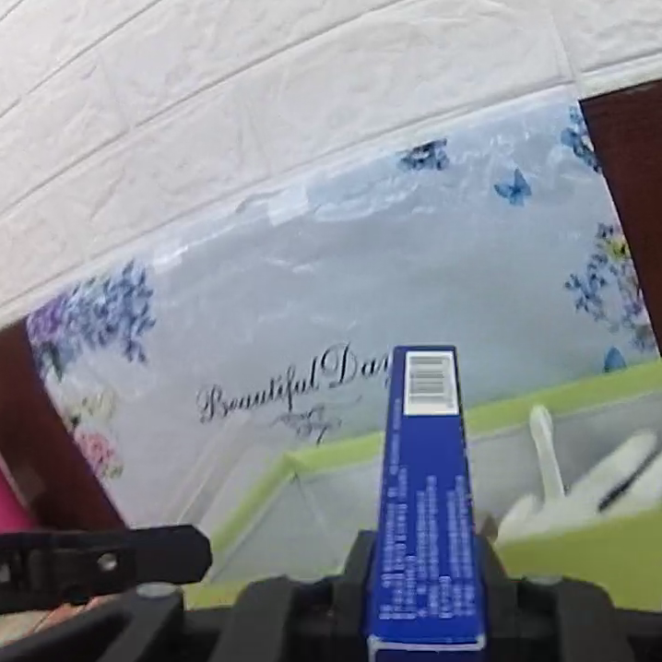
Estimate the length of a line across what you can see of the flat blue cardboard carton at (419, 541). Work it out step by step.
Real size: about 1.7 cm
Opposite edges: (375, 541), (476, 541)
Apparent size = 476 - 375 = 101 px
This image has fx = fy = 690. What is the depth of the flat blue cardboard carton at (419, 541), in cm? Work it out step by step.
Depth = focal length * real size / apparent size = 690 * 1.7 / 101 = 11.6 cm
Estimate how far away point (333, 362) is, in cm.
44.9
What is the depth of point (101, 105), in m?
0.443
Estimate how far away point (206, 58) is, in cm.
40.7
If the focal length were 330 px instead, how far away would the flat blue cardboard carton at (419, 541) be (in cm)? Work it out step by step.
Depth = focal length * real size / apparent size = 330 * 1.7 / 101 = 5.6 cm
